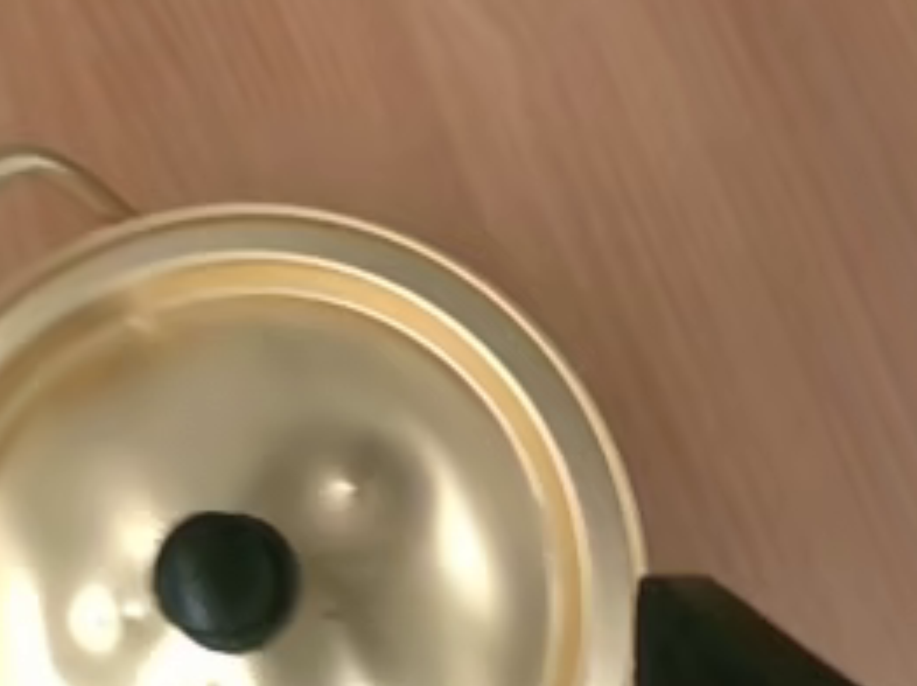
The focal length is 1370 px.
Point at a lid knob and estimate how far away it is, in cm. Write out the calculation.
Position in the image: (222, 565)
Endpoints: (175, 527), (277, 629)
Size in the image = √((277 - 175)² + (629 - 527)²) = 144 px
True size ≈ 2.8 cm
Distance = focal length × true size / size in the image = 1370 × 2.8 / 144 = 26.6 cm
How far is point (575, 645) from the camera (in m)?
0.277
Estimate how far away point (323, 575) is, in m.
0.280
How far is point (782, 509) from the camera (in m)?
0.346
